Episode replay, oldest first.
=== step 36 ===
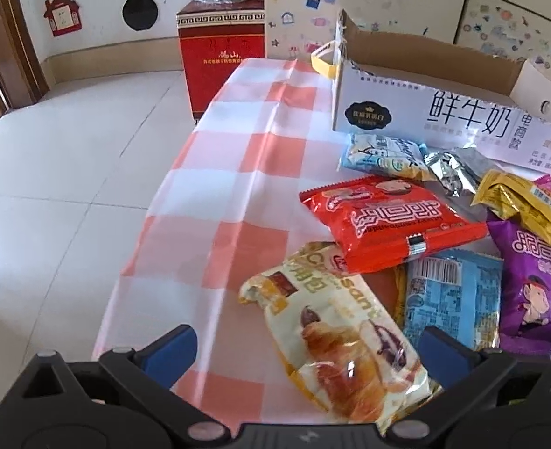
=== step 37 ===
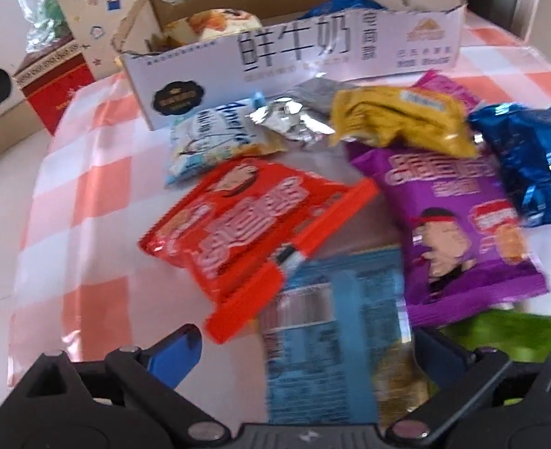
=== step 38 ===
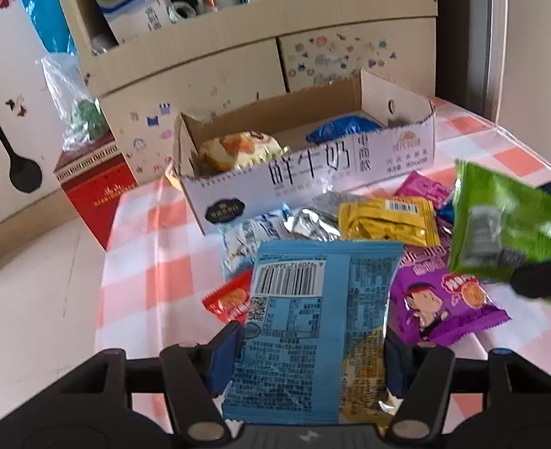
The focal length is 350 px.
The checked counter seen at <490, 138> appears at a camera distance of 40.7 cm.
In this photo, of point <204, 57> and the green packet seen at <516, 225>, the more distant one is point <204, 57>.
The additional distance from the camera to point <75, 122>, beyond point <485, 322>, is 42.4 cm.
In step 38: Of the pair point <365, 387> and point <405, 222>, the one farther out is point <405, 222>.
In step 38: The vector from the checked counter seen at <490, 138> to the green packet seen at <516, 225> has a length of 36.4 cm.
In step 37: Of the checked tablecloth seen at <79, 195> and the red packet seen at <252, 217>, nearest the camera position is the red packet.
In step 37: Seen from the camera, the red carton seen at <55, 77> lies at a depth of 51.3 cm.
